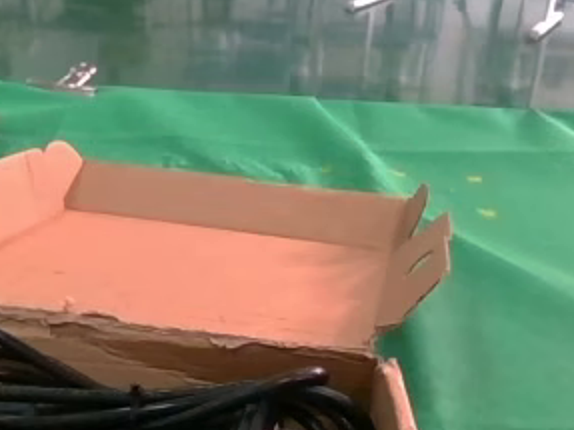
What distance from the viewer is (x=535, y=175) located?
1.971 feet

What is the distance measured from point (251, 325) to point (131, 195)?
176mm

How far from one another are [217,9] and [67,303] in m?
3.327

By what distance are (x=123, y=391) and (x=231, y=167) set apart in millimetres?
301

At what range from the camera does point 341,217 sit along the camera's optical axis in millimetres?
504

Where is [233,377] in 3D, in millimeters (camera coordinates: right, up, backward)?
(-24, -71, -338)

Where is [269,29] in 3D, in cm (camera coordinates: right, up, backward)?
(-8.0, 76.7, -331.8)

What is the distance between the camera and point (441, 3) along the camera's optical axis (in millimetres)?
3683

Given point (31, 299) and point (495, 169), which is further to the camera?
point (495, 169)

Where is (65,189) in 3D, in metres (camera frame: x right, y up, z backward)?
(-0.154, 0.018, -0.535)

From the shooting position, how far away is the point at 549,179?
1.960ft

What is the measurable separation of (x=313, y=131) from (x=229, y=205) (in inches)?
6.65

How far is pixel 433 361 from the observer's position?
1.322 ft

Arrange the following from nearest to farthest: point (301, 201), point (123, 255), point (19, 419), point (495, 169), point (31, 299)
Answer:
point (19, 419), point (31, 299), point (123, 255), point (301, 201), point (495, 169)

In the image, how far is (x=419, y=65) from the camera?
9.862 feet

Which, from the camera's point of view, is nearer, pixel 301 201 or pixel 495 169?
pixel 301 201

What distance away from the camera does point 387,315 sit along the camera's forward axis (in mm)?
389

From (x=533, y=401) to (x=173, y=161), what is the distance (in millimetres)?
331

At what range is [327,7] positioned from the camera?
142.05 inches

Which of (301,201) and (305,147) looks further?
(305,147)

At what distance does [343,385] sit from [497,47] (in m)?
3.054

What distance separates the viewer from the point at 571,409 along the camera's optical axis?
0.375 m

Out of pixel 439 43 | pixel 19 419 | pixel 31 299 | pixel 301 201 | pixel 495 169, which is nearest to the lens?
pixel 19 419
